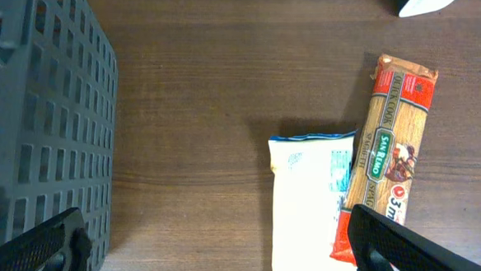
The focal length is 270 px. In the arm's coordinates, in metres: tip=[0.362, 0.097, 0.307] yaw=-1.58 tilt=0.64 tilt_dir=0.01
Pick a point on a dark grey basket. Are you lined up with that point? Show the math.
Dark grey basket: pixel (36, 109)
Spot straight below the gripper: (221, 187)
Error right in the picture ~ -0.137 m
Error up in the picture ~ 0.064 m
Picture right, in the arm's axes = (cos(yaw), sin(yaw)) = (cos(-1.58), sin(-1.58)) = (-0.009, -1.000)
Picture up, in the arm's axes = (-sin(yaw), cos(yaw)) = (1.000, -0.009)
Move = error right * picture right + error up * picture up = -0.137 * (-0.009, -1.000) + 0.064 * (1.000, -0.009) = (0.065, 0.136) m
Goal = tip + move = (0.362, 0.097) + (0.065, 0.136) = (0.427, 0.233) m
Length of the move = sqrt(0.065**2 + 0.136**2) = 0.151 m
Lined up (within 0.02 m)? 0.151 >= 0.02, so no
